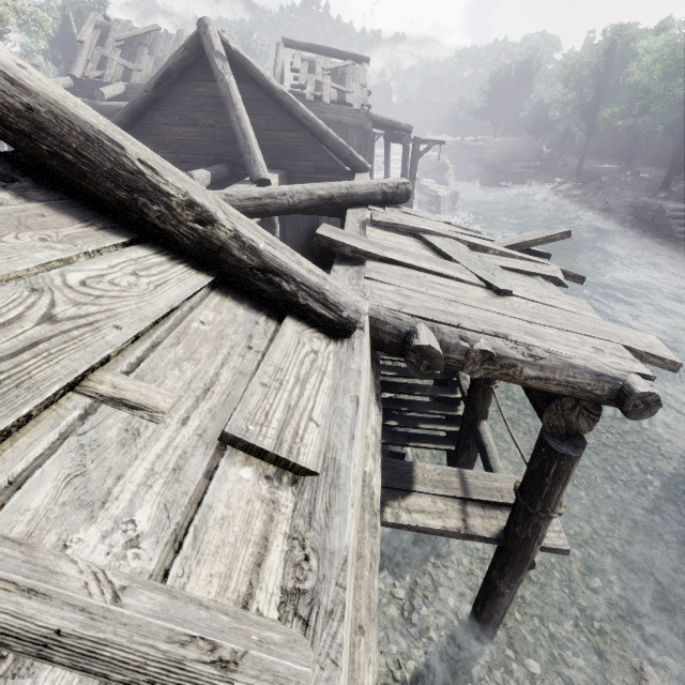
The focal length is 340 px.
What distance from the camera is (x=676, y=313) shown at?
14953mm

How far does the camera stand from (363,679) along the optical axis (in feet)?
4.13

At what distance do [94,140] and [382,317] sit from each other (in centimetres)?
209

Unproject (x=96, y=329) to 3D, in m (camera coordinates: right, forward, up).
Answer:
(-0.90, 1.26, 0.05)

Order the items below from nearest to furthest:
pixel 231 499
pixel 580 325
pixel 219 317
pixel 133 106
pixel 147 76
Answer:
pixel 231 499, pixel 219 317, pixel 580 325, pixel 133 106, pixel 147 76

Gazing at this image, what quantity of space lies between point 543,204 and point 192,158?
3099 centimetres

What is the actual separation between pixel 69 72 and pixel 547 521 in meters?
23.8

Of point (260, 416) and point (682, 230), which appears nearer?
point (260, 416)

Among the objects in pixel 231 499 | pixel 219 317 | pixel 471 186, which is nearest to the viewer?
pixel 231 499

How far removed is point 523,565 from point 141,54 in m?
24.6

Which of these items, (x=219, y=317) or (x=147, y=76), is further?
(x=147, y=76)

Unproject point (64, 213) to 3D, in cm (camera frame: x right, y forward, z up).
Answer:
(-147, 182, 68)

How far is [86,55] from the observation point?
16.5 m

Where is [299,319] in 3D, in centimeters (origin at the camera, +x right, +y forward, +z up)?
(-28, 223, 15)

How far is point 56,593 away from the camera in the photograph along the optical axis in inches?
30.9

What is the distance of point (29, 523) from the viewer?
34.4 inches

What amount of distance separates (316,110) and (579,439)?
738 inches

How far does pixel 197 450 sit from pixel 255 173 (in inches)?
302

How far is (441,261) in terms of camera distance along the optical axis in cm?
397

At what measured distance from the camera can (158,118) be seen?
9867 millimetres

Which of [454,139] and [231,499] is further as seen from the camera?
[454,139]

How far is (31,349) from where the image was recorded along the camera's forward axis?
1.05 metres

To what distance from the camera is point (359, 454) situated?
167 cm
